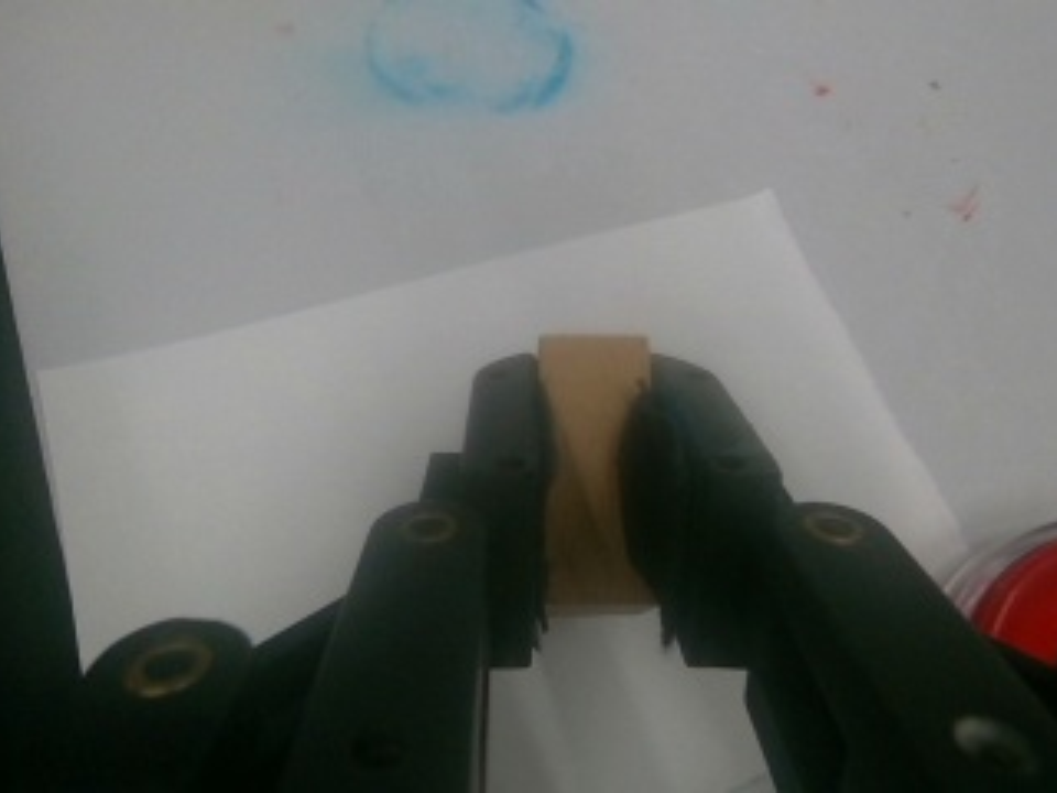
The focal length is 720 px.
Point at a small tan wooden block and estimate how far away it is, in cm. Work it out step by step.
Position in the image: (592, 365)
Opposite edges: (594, 337), (597, 612)
Size in the image = √((597 − 594)² + (612 − 337)²) = 275 px
Actual size ≈ 3.8 cm
Depth = focal length × actual size / size in the image = 720 × 3.8 / 275 = 9.9 cm
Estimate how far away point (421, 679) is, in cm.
5.5
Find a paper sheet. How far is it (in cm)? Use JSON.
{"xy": [242, 437], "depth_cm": 12.8}
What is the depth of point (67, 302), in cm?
13.5
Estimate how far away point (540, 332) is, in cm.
14.1
